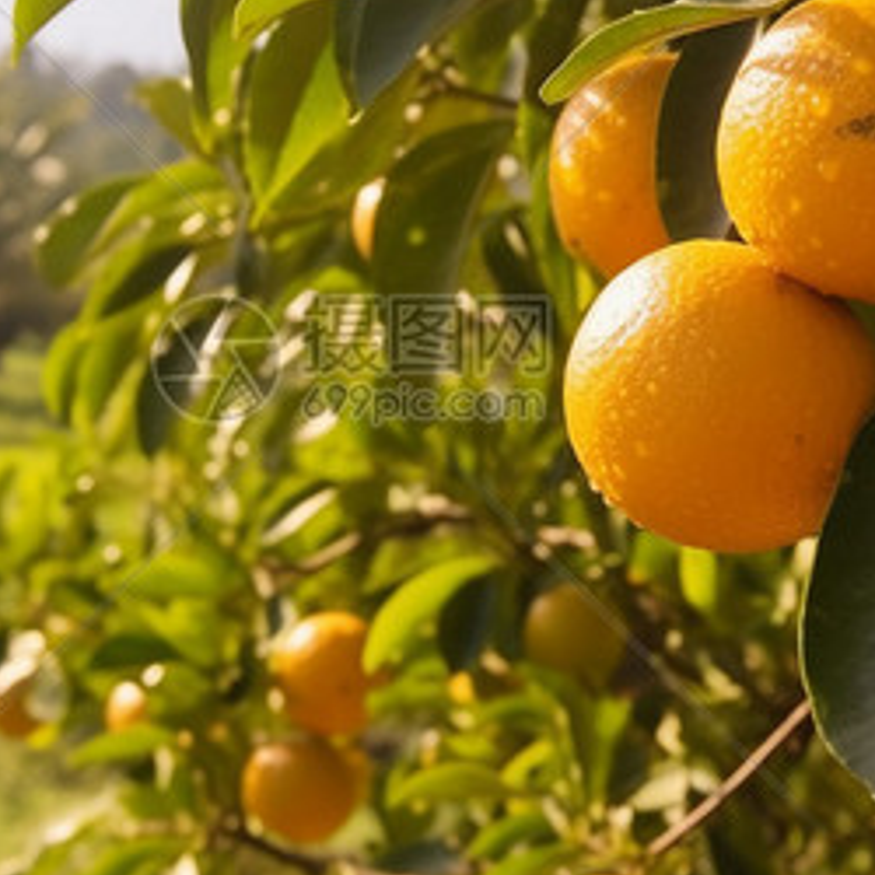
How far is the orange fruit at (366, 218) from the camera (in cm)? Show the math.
Opposite edges: (376, 177), (361, 257)
Real size: about 4.1 cm
Size in pixels = sqrt((376 - 361)^2 + (257 - 177)^2) = 81 px
Focal length: about 1640 px
Distance from the camera = focal length * real size / size in pixels = 1640 * 4.1 / 81 = 83.0 cm
